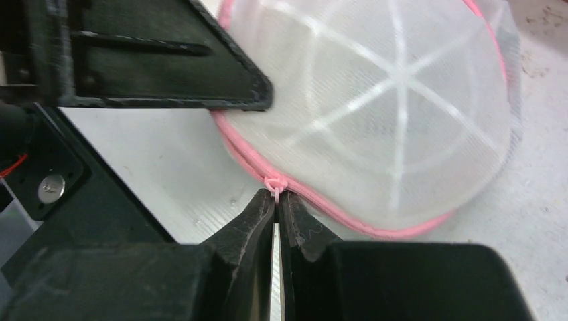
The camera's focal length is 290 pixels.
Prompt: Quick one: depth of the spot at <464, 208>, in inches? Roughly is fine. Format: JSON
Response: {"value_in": 8}

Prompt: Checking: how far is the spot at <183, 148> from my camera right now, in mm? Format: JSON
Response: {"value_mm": 274}

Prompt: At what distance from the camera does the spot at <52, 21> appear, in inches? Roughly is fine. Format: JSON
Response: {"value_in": 4}

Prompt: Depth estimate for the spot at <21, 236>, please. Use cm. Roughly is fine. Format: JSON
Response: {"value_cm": 28}

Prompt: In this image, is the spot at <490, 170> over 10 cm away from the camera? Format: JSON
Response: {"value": true}

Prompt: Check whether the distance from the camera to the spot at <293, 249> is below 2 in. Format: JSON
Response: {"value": false}

